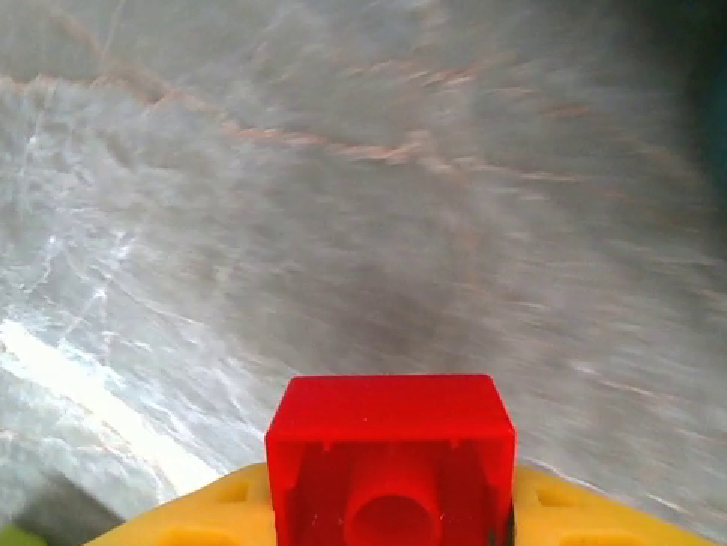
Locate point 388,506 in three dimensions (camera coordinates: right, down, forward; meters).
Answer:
(0.003, 0.028, 0.071)

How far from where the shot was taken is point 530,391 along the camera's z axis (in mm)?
138

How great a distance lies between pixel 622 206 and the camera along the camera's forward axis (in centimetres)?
13.4

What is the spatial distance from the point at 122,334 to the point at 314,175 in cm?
5.4

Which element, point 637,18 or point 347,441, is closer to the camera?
point 347,441

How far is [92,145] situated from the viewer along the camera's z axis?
0.412 feet

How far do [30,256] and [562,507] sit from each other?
11.5cm

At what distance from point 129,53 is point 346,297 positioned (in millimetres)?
68

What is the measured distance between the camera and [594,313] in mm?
137

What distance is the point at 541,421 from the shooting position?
0.458ft

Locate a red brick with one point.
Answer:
(389,500)

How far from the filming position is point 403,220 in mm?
131

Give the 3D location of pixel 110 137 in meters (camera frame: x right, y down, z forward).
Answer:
(-0.053, -0.028, 0.126)

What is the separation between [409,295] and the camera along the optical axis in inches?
5.26

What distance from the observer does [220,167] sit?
128 mm

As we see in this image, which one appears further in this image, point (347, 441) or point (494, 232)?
point (494, 232)
